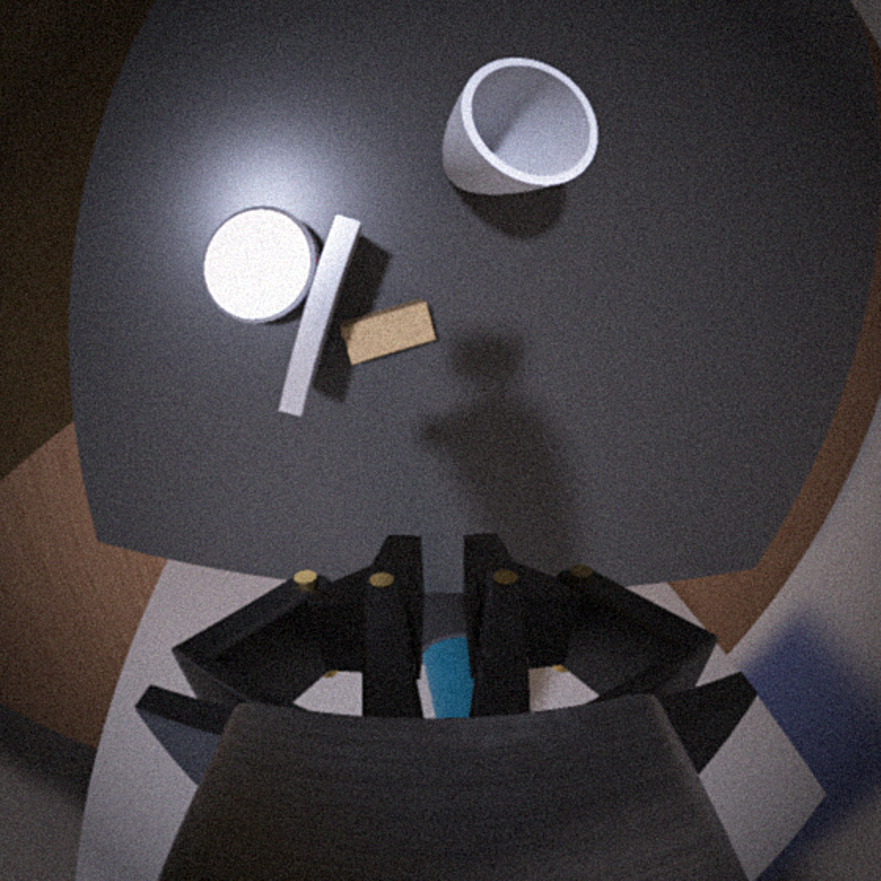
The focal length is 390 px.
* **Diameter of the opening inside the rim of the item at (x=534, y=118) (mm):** 70 mm
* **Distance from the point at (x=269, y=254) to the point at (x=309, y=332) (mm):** 79 mm
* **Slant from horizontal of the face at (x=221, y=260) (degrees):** 0 degrees
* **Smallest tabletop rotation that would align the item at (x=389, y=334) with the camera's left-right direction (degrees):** 14 degrees
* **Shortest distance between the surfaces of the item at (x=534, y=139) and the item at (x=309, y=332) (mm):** 68 mm
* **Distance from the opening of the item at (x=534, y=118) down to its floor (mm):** 114 mm
